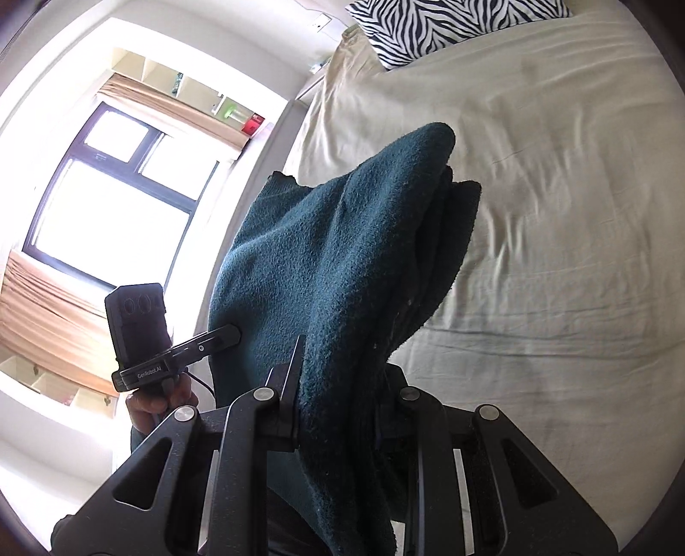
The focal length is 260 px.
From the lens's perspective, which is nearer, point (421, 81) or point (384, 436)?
point (384, 436)

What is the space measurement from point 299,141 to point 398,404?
0.975 metres

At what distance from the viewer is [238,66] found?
1.382 m

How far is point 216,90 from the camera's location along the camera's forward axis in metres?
1.574

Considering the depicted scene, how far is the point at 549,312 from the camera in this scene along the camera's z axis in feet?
0.638

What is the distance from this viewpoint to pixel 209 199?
2125mm

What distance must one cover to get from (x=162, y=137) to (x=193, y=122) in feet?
1.178

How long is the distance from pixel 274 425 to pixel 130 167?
2.630 meters

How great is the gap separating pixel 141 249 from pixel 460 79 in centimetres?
242.8

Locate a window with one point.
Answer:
[111, 205]

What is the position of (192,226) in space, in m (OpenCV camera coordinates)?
(-1.266, -0.436, 2.057)

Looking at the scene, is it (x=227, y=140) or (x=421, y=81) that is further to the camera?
(x=227, y=140)

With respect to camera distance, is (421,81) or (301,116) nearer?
(421,81)

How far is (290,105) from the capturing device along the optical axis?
163.7cm

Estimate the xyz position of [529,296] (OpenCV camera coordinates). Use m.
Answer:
(0.194, 0.021, 0.216)

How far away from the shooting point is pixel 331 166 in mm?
613

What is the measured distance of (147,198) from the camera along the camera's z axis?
6.021ft

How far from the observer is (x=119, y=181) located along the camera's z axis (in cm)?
163.3
